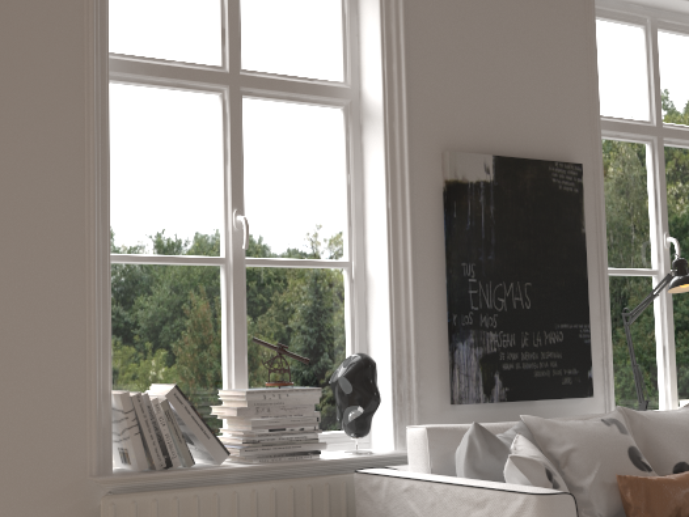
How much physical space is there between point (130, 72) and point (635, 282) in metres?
2.48

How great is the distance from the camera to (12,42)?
3.33 meters

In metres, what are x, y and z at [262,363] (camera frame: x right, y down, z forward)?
(-0.27, 0.34, 3.80)

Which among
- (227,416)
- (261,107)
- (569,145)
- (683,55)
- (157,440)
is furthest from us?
(683,55)

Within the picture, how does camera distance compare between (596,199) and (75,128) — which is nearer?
(75,128)

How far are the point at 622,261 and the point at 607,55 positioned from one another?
90 cm

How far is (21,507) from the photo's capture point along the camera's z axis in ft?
10.6

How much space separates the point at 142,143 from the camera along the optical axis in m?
3.78

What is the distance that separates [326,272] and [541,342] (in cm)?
87

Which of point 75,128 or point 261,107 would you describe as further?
point 261,107

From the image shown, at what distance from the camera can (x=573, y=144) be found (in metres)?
4.64

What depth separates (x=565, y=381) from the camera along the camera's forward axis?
445 centimetres

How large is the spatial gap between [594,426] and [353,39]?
5.30ft

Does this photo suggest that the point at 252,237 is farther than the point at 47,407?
Yes

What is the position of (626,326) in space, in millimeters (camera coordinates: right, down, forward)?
(1165, 281, 4886)

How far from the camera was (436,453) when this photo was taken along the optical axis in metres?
3.63

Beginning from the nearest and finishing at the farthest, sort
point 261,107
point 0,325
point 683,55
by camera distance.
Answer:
1. point 0,325
2. point 261,107
3. point 683,55

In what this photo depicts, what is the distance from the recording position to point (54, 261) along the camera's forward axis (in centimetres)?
335

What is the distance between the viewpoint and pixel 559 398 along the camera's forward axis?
4.42 meters

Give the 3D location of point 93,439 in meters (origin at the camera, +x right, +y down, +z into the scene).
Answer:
(-0.73, 0.53, 3.37)

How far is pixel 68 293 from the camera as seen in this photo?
337cm

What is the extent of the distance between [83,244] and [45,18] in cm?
68

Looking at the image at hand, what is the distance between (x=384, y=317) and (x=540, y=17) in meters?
1.40
